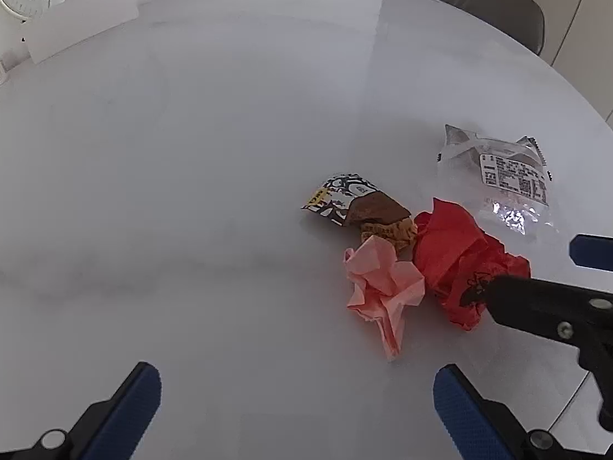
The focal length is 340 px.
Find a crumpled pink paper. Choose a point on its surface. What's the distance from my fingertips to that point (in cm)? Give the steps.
Where the fingertips would meet: at (295, 366), depth: about 13.1 cm
Crumpled pink paper: at (383, 291), depth: about 16.5 cm
Forward = object depth - fingertip depth = 16.5 - 13.1 = 3.4 cm
Right of the fingertips: about 4.3 cm
Down from the fingertips: about -2.8 cm
Total distance = sqrt(forward^2 + right^2 + down^2) = sqrt(3.4^2 + 4.3^2 + (-2.8)^2) = 6.2 cm
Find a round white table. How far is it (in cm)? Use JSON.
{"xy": [136, 194], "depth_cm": 21.0}
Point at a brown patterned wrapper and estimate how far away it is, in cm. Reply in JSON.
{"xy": [360, 209], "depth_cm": 18.1}
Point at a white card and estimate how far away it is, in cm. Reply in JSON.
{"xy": [81, 23], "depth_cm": 33.2}
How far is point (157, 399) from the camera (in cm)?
10.5
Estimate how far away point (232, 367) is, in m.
0.162
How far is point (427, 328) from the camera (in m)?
0.175
